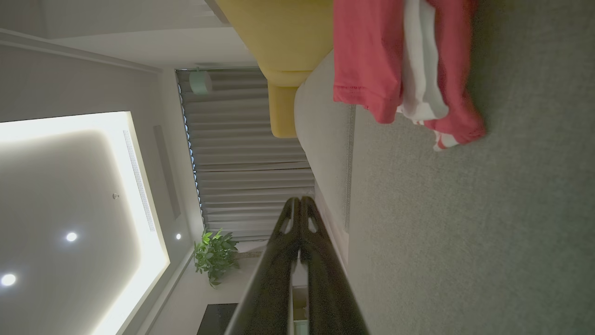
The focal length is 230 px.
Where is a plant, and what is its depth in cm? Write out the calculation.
Position in the image: (215, 250)
Opposite edges: (194, 260), (235, 256)
Size in pixels = √((235 - 194)² + (260 - 256)²) = 41 px
Real size ≈ 58.2 cm
Depth = focal length · real size / size in pixels = 230 · 58.2 / 41 = 326.5 cm
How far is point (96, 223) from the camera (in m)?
2.043
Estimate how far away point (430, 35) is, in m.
0.124
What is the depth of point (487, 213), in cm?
12.8
